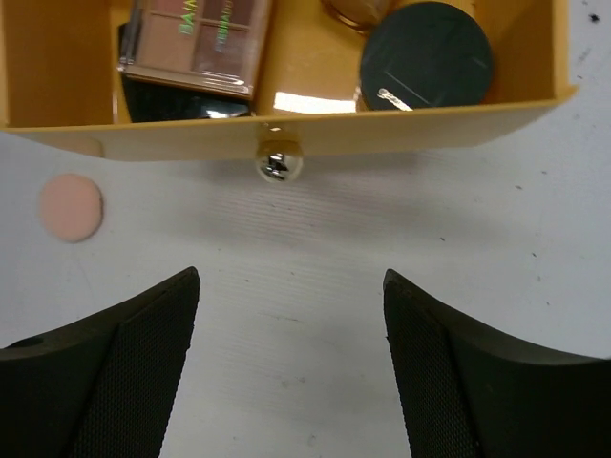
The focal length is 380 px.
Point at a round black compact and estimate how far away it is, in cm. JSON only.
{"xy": [427, 56], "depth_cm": 17.5}
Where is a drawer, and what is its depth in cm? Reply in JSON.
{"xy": [62, 100], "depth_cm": 17.9}
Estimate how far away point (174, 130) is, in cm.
14.7
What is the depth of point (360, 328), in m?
0.310
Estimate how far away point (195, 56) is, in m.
0.188
